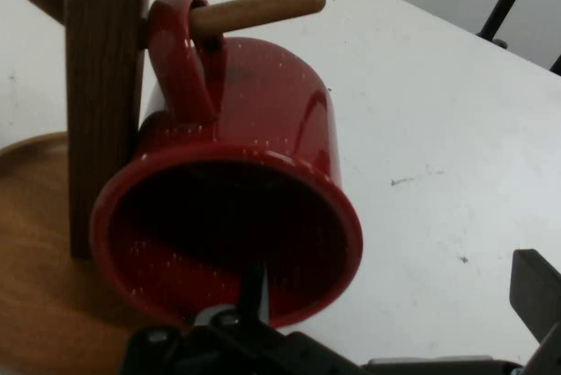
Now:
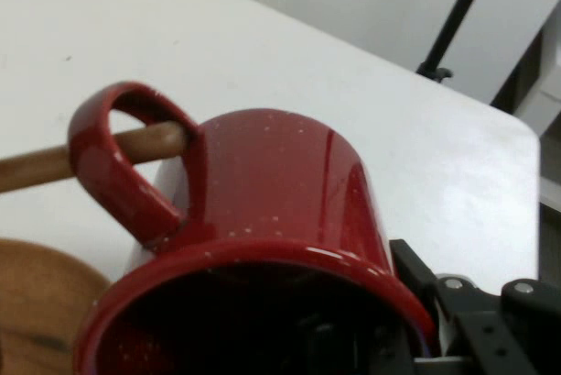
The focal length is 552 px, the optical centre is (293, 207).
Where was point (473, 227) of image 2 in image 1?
[531, 175]
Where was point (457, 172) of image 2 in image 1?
[516, 126]
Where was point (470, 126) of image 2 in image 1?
[529, 88]
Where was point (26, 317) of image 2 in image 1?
hidden
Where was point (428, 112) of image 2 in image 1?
[489, 72]
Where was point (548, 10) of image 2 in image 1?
out of view
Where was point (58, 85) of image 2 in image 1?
hidden
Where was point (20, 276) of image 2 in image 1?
hidden
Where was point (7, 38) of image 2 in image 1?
out of view
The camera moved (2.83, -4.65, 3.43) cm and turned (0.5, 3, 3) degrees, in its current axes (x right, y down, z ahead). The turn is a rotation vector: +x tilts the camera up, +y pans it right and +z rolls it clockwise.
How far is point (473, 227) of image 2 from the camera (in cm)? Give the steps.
Same point in image 1: (531, 175)
Lens distortion: small
Without the rotation = (531, 175) rotated by (-0.5, -3, -3) degrees = (496, 169)
Shift in y = 169 − 227 = -58 px
Pixels from centre = 169 − 207 = -38 px
Depth = (focal length × move down − pixels from centre × move ahead) / shift = (552 × (-4.65) − (-38) × 3.43) / (-58) = (-2566.8 − (-130.34)) / (-58) = -2436.46 / (-58) = 42.0 cm
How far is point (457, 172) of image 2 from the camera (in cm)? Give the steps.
Same point in image 1: (516, 126)
Lens distortion: small
Without the rotation = (516, 126) rotated by (-0.5, -3, -3) degrees = (479, 122)
Shift in y = 122 − 172 = -50 px
Pixels from centre = 122 − 207 = -85 px
Depth = (focal length × move down − pixels from centre × move ahead) / shift = (552 × (-4.65) − (-85) × 3.43) / (-50) = (-2566.8 − (-291.55)) / (-50) = -2275.25 / (-50) = 45.5 cm
